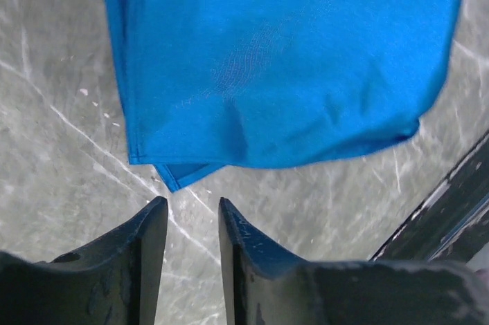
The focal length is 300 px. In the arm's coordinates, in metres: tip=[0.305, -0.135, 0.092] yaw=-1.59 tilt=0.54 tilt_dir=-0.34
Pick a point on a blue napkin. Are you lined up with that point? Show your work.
Blue napkin: at (267, 83)
Where the gripper would land: (176, 151)
Offset right in the image: about 0.068 m
Offset up in the image: about 0.049 m
Image right, in the arm's axes = (cos(yaw), sin(yaw)) = (cos(-1.59), sin(-1.59)) = (-0.019, -1.000)
Image up, in the arm's axes = (-sin(yaw), cos(yaw)) = (1.000, -0.019)
Move = offset right * image right + offset up * image up = 0.068 * (-0.019, -1.000) + 0.049 * (1.000, -0.019) = (0.048, -0.069) m
Target = tip + move = (0.305, -0.135) + (0.048, -0.069) = (0.353, -0.204) m
Length of the move = sqrt(0.048^2 + (-0.069)^2) = 0.084 m
Lined up (within 0.02 m)? 0.084 >= 0.02, so no
